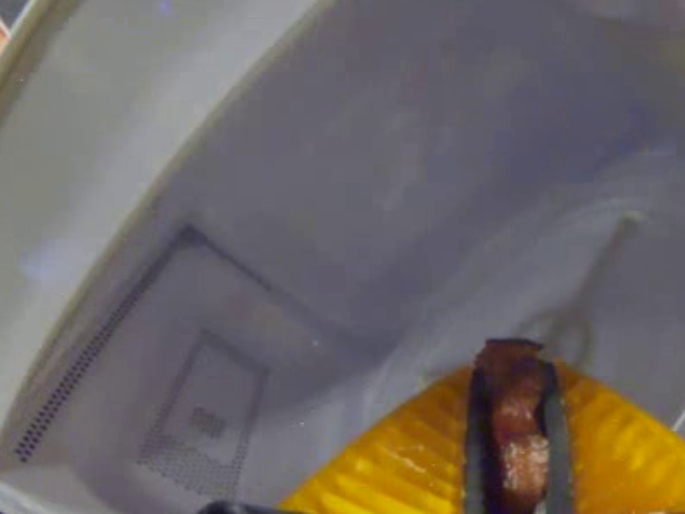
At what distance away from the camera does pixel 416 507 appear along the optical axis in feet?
0.285

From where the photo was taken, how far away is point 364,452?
107 mm

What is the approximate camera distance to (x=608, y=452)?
0.094 metres

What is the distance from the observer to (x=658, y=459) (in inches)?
3.43
